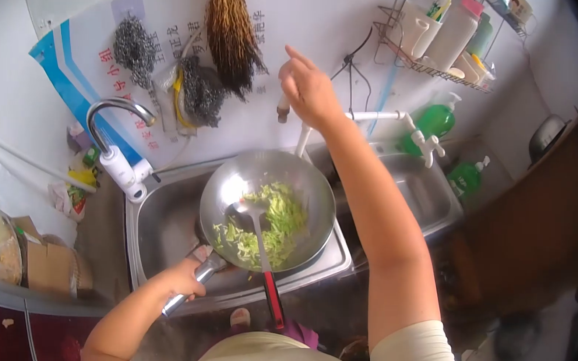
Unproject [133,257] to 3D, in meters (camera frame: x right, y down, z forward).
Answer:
(-0.361, 0.181, 0.418)

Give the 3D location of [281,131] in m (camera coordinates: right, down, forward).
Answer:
(-0.020, -0.138, 0.631)

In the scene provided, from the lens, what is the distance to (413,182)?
793mm

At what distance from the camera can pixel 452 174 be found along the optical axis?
29.34 inches

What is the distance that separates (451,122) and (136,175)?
0.957 metres

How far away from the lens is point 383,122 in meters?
0.739

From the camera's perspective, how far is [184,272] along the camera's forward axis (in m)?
0.339

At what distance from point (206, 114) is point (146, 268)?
41.2 cm

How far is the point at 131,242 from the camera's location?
1.431 ft

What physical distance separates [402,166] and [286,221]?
507mm

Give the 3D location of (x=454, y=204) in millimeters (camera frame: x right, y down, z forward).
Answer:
(631, 86, 690)

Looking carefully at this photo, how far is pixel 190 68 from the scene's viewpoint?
33.4cm

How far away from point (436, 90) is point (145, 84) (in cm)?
79.1

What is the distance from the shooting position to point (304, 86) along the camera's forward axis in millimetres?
278

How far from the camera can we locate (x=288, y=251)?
20.99 inches

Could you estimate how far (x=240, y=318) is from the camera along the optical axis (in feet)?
3.449

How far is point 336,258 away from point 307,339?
23.3 cm

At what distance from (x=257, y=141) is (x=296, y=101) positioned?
14.75 inches
